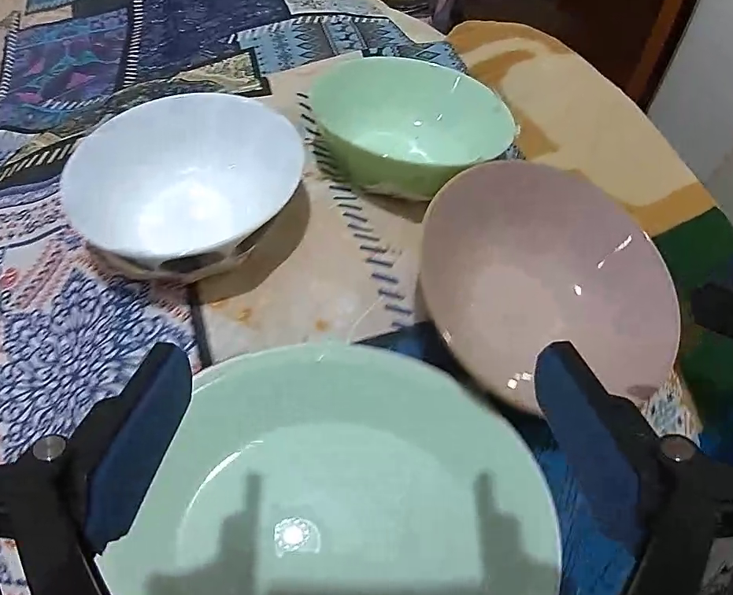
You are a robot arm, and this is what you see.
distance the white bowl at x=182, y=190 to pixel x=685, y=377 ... 35.1 centimeters
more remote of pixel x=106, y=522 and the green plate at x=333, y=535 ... the green plate at x=333, y=535
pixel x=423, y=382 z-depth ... 21.7 centimeters
